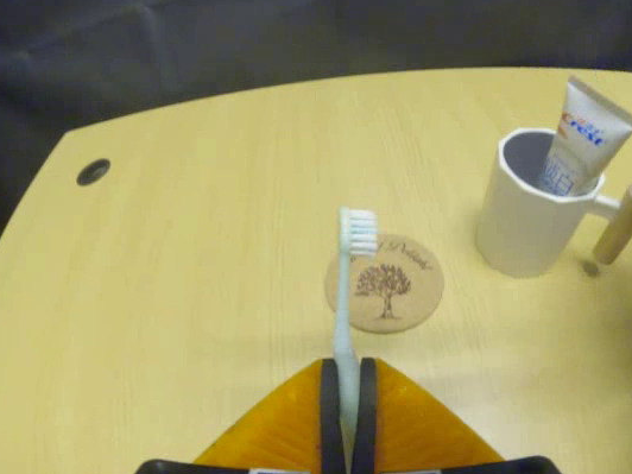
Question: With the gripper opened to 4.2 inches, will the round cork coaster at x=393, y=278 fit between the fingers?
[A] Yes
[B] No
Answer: A

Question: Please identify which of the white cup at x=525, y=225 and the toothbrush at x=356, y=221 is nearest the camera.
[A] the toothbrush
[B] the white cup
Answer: A

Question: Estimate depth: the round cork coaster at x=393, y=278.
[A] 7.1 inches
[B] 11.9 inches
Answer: B

